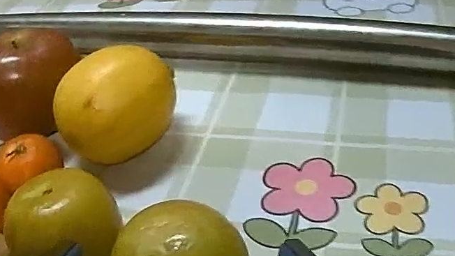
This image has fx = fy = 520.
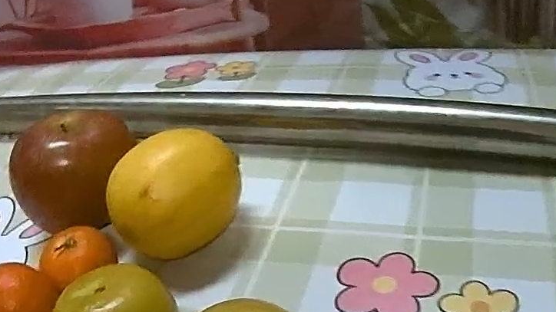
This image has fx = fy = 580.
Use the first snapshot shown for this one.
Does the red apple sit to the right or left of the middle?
Left
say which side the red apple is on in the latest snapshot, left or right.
Left
